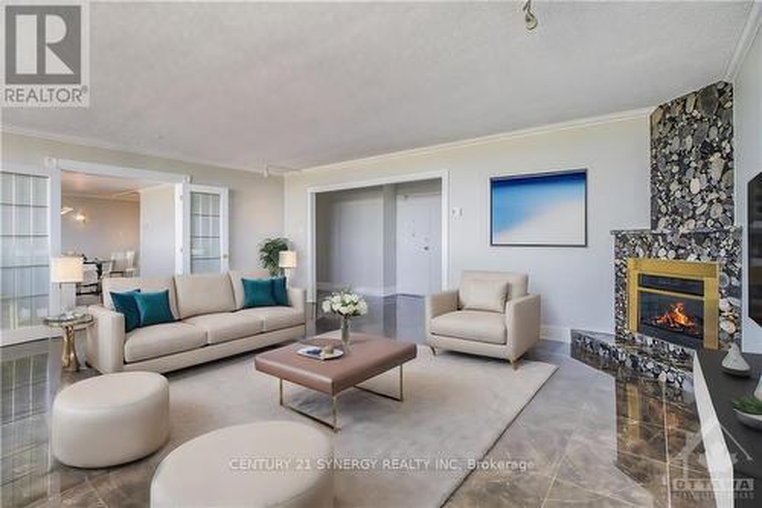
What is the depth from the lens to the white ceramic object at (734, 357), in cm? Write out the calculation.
Opposite edges: (735, 343), (735, 375)
Physical size parallel to the image plane ≈ 16.1 cm
Size in pixels = 375 − 343 = 32 px
Focal length ≈ 380 px
Distance from the camera = focal length × physical size / size in pixels = 380 × 16.1 / 32 = 191.2 cm
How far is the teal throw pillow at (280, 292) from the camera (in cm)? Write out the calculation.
Opposite edges: (278, 276), (281, 306)
Physical size parallel to the image plane ≈ 35.3 cm
Size in pixels = √((281 − 278)² + (306 − 276)²) = 30 px
Distance from the camera = focal length × physical size / size in pixels = 380 × 35.3 / 30 = 447.1 cm
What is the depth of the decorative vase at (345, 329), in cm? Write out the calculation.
Opposite edges: (345, 316), (345, 345)
Physical size parallel to the image plane ≈ 22.0 cm
Size in pixels = 345 − 316 = 29 px
Distance from the camera = focal length × physical size / size in pixels = 380 × 22.0 / 29 = 288.3 cm
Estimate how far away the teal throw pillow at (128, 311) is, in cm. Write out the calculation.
Opposite edges: (126, 291), (126, 332)
Physical size parallel to the image plane ≈ 37.0 cm
Size in pixels = 332 − 291 = 41 px
Distance from the camera = focal length × physical size / size in pixels = 380 × 37.0 / 41 = 342.9 cm
